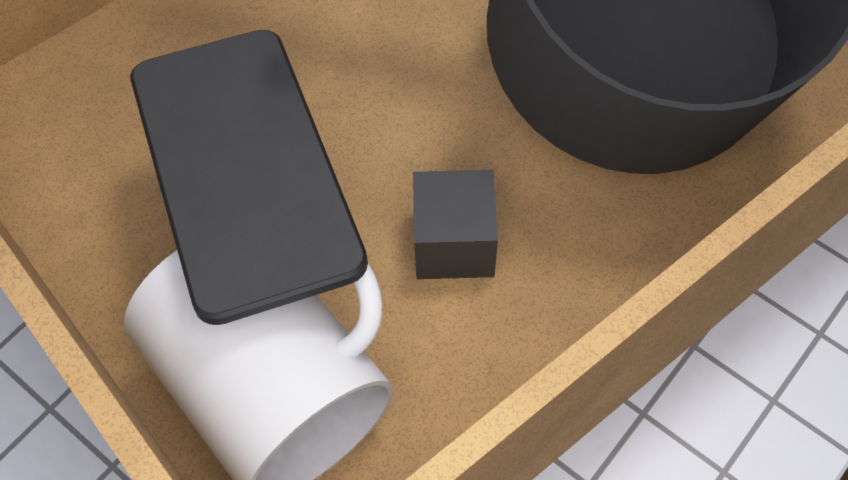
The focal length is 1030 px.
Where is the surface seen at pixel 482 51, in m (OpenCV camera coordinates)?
(0.035, -0.113, 0.617)

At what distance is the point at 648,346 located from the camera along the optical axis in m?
0.45

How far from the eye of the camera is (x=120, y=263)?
55.5cm

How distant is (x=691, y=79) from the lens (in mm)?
559

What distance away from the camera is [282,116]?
0.48m

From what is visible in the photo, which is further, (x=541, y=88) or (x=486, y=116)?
(x=486, y=116)

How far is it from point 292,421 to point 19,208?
242 mm

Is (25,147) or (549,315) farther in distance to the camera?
(25,147)

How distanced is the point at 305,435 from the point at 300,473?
0.065 feet

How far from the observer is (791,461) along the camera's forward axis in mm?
500

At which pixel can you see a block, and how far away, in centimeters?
[455, 224], 51.4 centimeters

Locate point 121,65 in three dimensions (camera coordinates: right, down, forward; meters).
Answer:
(-0.181, -0.105, 0.617)

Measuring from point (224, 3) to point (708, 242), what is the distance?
0.36 meters

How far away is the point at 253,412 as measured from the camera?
43.3 cm

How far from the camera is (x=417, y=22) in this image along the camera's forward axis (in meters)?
0.63

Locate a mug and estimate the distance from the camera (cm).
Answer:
(265, 376), 43.7 cm

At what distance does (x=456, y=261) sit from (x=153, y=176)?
18.3 cm

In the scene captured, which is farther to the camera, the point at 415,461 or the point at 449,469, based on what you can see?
the point at 415,461

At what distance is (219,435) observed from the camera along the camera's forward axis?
44.4 cm
